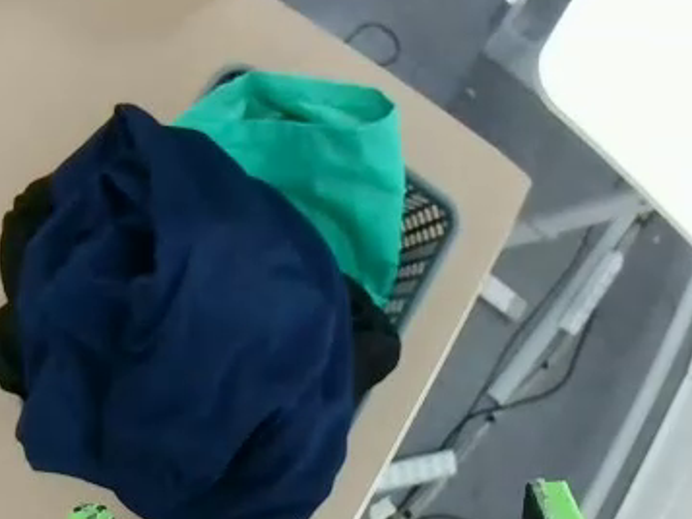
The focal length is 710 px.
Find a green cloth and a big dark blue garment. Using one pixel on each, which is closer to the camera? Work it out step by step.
Green cloth: at (320, 140), depth ~ 48.4 cm
Big dark blue garment: at (187, 328), depth ~ 34.6 cm
Depths: 34.6 < 48.4
Answer: big dark blue garment
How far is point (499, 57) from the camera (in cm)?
167.4
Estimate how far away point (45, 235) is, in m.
0.391
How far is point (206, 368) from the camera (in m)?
0.356
